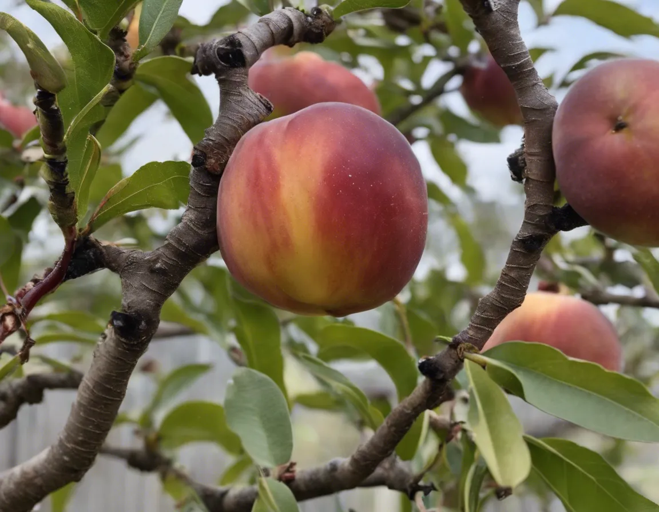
(1) width of the green leaf near (x=386, y=360)? Give it in centimeters. Tell me briefly.
Solution: Edge to edge, the green leaf near (x=386, y=360) spans 3.5 cm.
(2) Check whether the width of the ripe peach near (x=322, y=211) is under 3 cm.
Solution: No.
(3) Which is closer: the green leaf near (x=386, y=360), the ripe peach near (x=322, y=211)? Use a full sentence.
Solution: The green leaf near (x=386, y=360) and the ripe peach near (x=322, y=211) differ in depth, and the closer of them is the ripe peach.
